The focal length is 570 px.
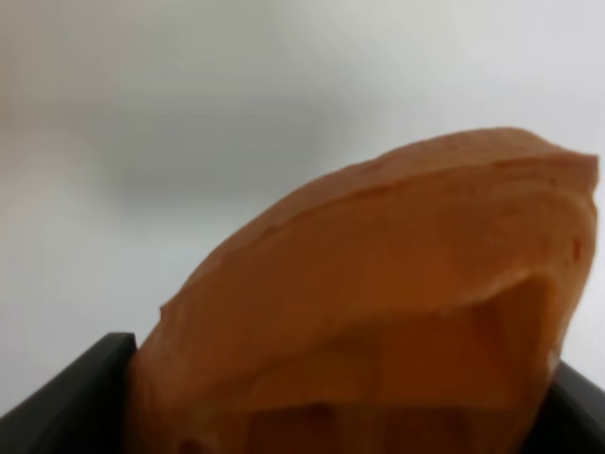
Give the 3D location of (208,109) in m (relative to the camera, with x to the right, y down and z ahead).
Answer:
(-0.033, -0.041, 0.200)

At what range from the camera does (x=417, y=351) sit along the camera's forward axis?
0.260 ft

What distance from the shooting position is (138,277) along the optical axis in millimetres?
221

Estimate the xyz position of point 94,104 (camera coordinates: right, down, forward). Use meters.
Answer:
(-0.074, -0.043, 0.204)

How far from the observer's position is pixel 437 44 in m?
0.186

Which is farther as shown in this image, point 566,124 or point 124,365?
point 566,124

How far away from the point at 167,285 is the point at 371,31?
118mm

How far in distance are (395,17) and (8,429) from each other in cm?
15.8

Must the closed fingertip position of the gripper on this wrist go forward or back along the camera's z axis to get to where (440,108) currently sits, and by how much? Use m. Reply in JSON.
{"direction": "forward", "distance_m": 0.071}

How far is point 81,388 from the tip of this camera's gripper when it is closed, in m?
0.047

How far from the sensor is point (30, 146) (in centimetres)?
21.1

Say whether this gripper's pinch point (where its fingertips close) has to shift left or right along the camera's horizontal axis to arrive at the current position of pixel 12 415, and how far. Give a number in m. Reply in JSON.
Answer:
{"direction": "left", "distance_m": 0.044}

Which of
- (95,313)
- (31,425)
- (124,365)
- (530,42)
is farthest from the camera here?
(95,313)

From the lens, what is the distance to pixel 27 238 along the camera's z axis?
0.222 meters

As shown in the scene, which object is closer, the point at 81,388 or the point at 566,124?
the point at 81,388

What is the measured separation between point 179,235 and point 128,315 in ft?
0.131

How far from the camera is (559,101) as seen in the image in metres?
0.187

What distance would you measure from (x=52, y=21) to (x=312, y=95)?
91 millimetres

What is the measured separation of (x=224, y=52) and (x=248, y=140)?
0.098 ft

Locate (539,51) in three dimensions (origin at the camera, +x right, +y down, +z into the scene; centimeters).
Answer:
(7.4, -5.5, 18.3)

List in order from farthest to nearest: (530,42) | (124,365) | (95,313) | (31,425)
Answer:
(95,313), (530,42), (124,365), (31,425)

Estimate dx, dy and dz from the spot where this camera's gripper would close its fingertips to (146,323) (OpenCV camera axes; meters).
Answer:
(-0.065, 0.008, 0.107)

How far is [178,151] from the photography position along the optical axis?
0.674 ft

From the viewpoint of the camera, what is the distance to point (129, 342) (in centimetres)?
11.5

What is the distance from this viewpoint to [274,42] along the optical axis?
0.626 ft

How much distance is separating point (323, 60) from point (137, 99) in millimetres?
66

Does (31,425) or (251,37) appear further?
(251,37)
